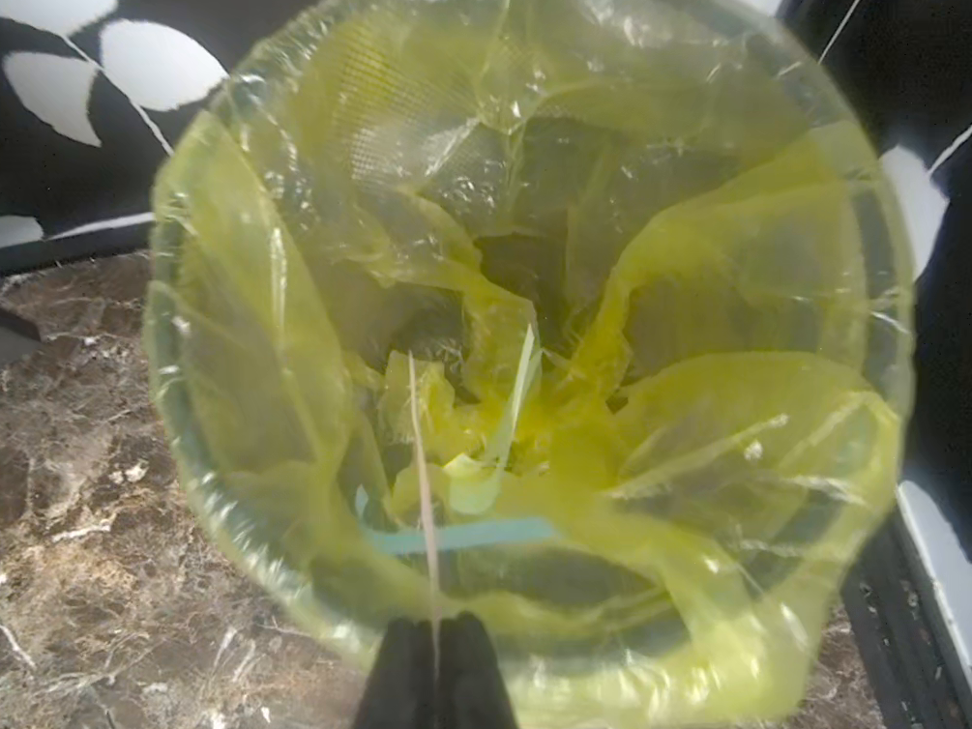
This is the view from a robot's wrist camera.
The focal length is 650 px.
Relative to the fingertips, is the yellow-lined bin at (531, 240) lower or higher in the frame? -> The yellow-lined bin at (531, 240) is higher in the frame.
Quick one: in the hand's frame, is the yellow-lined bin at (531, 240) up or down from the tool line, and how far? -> Go 6.2 centimetres down.
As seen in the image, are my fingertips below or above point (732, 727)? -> In the image, the fingertips are above point (732, 727).
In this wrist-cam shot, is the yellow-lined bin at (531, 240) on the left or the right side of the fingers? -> Right, judging by the image.
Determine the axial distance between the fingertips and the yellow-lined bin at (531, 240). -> About 27.4 centimetres.
